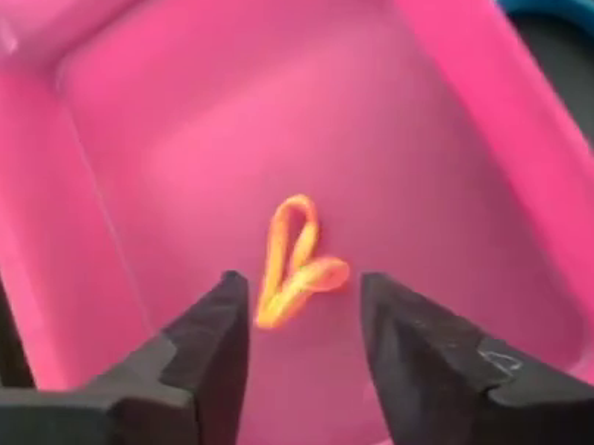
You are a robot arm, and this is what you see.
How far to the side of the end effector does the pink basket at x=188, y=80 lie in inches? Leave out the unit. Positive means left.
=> 1.8
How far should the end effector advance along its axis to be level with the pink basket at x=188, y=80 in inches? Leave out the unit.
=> 5.6
